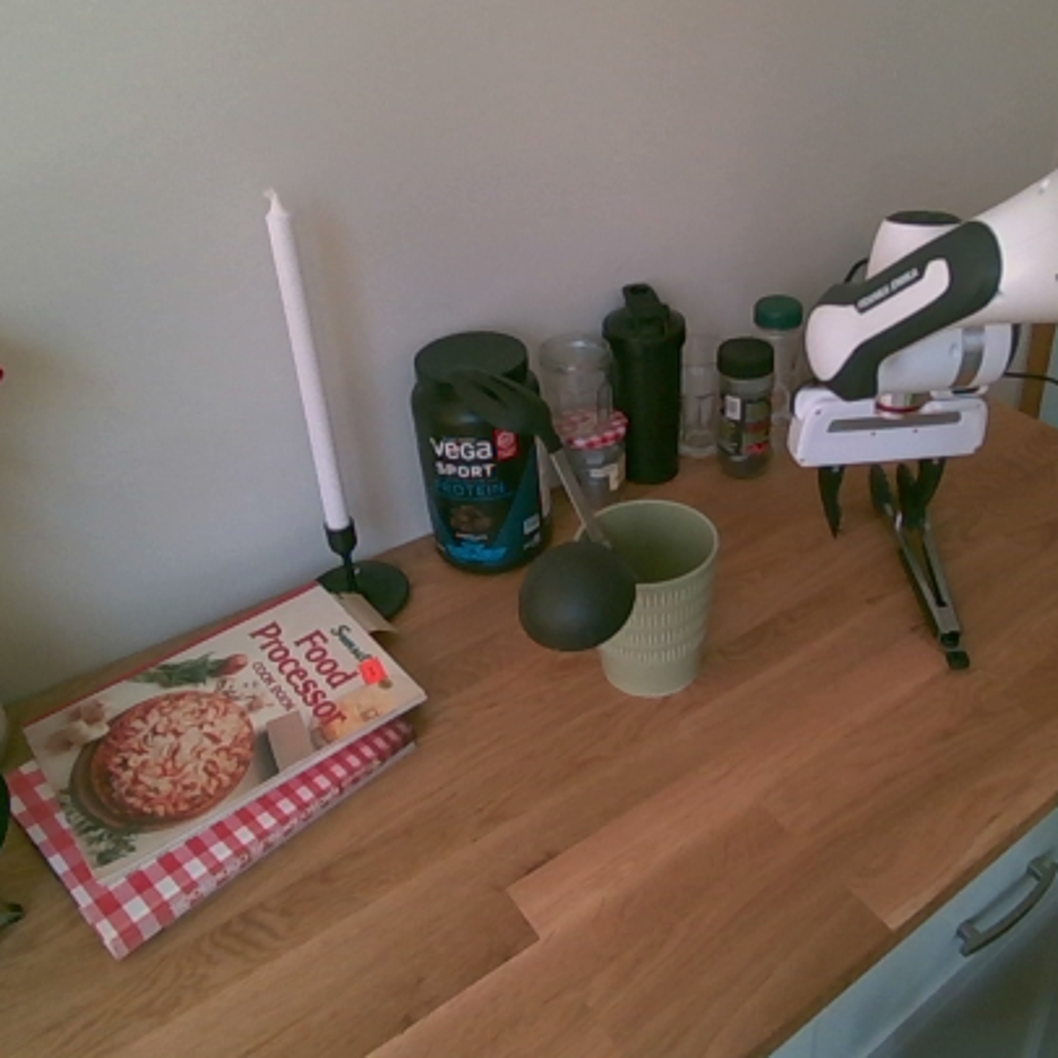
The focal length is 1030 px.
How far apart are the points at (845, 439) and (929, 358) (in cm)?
19.2
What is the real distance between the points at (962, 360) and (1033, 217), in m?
0.21
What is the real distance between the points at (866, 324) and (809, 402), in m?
0.21
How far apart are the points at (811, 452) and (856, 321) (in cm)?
23.3
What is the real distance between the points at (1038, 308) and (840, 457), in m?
0.37
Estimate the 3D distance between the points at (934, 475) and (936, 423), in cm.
6.7
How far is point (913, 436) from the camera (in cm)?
102.6
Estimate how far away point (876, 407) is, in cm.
99.8
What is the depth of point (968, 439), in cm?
103.8
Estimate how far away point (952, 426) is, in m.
1.03
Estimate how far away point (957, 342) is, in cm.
84.0
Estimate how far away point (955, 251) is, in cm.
69.3
